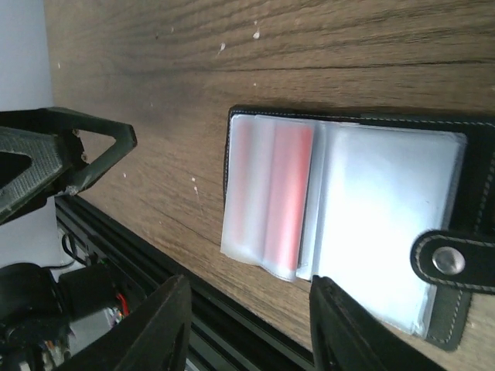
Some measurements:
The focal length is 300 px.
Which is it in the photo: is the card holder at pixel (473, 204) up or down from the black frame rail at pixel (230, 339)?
up
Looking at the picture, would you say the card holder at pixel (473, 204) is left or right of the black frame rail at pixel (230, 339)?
right
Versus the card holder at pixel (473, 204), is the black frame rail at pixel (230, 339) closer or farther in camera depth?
farther
